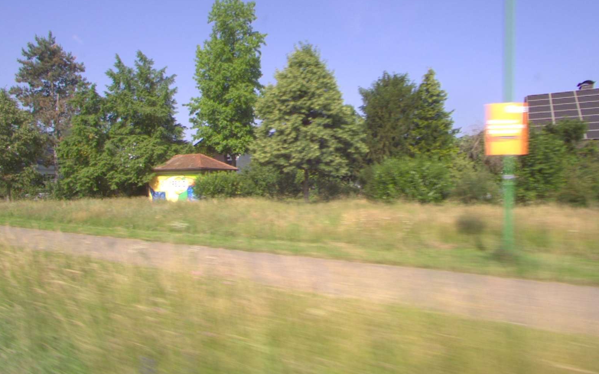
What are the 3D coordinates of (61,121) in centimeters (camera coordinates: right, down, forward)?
(-2377, -631, 3748)

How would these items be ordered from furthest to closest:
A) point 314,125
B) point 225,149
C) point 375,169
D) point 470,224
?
point 225,149
point 375,169
point 314,125
point 470,224

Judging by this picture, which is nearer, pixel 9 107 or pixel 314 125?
pixel 314 125

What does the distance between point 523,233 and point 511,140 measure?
2.47 meters

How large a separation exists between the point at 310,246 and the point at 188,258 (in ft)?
8.51

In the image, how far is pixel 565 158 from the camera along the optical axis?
2043 centimetres

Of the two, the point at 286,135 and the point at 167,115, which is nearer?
the point at 286,135

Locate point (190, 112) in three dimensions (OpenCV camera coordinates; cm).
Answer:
(-1004, -661, 3465)

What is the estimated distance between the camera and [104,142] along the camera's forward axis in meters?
29.0

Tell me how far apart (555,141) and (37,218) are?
26.1 metres

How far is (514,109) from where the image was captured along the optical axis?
6327mm

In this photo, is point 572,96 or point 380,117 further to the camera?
point 572,96

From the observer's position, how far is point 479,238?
26.7ft

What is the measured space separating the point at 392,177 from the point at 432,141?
8773mm

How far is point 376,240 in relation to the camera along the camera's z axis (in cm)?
827

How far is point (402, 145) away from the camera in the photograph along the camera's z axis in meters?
24.7

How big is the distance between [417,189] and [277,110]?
755 cm

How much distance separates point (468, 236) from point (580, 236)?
199cm

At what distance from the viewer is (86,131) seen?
2753 cm

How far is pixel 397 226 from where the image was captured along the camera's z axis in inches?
353

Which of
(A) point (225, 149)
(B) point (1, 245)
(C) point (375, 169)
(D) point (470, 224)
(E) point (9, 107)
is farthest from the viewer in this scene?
(A) point (225, 149)

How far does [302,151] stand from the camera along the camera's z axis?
54.6ft

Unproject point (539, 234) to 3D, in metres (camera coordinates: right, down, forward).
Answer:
(4.92, 0.94, 7.68)
